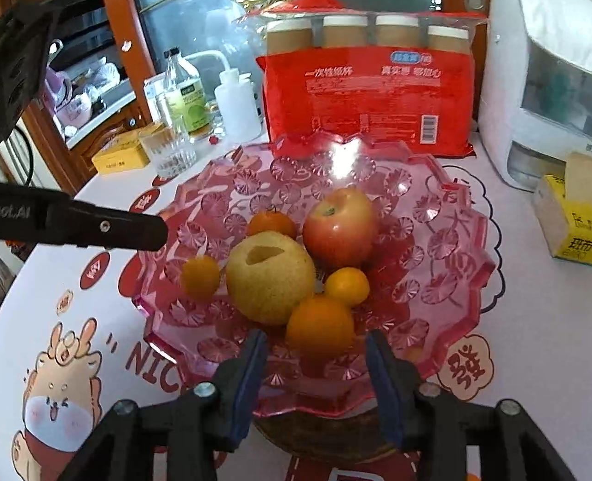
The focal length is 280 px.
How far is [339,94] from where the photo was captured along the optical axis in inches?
12.00

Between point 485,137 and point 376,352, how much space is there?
1.256ft

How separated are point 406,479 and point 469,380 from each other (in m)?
0.088

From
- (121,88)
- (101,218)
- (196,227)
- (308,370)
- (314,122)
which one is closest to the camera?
(101,218)

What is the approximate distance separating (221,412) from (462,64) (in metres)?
0.394

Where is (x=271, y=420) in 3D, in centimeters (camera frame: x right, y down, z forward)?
(-1.7, 11.1, 14.8)

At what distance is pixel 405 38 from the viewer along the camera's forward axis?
25.4 cm

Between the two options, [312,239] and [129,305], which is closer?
[312,239]

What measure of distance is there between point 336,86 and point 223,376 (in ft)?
1.056

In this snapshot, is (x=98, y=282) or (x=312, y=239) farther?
(x=98, y=282)

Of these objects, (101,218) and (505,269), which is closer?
(101,218)

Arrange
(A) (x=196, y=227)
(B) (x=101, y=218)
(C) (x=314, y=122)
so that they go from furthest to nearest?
(C) (x=314, y=122)
(A) (x=196, y=227)
(B) (x=101, y=218)

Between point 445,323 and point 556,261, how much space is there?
0.210 m

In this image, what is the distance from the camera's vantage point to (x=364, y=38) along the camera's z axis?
10.44 inches

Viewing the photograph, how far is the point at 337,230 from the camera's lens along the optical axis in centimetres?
21.2

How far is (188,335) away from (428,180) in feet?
0.761

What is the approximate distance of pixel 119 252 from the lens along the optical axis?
327 millimetres

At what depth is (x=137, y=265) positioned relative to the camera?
0.992 ft

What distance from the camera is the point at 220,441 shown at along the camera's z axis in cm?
6.0

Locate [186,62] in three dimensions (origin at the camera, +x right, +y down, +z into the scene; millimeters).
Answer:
(-210, -337, 423)

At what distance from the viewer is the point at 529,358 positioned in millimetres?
155

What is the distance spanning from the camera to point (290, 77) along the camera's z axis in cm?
29.8

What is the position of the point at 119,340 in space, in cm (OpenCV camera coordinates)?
(-18.5, 9.7, 23.5)
